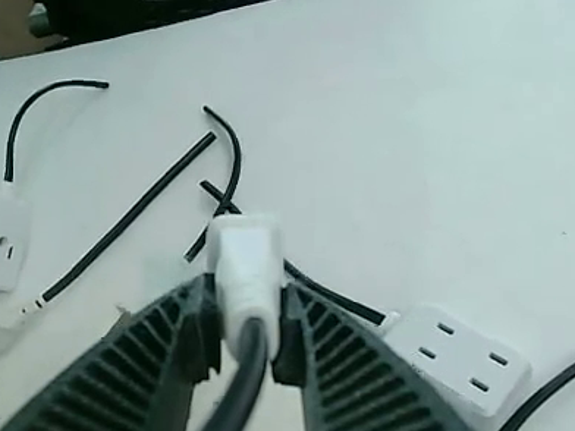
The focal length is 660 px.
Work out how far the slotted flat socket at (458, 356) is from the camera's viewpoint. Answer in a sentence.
Seen from the camera, the slotted flat socket at (458, 356) lies at a depth of 9.5 in.

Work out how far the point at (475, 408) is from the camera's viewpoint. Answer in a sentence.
Seen from the camera, the point at (475, 408) lies at a depth of 9.0 in.

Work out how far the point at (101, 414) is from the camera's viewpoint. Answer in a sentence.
Seen from the camera, the point at (101, 414) lies at a depth of 3.6 in.

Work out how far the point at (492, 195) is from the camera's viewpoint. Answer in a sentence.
Seen from the camera, the point at (492, 195) lies at a depth of 11.9 in.

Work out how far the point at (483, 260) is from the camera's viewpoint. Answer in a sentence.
Seen from the camera, the point at (483, 260) lies at a depth of 11.1 in.

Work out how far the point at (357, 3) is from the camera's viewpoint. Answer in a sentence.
Seen from the camera, the point at (357, 3) lies at a depth of 16.3 in.

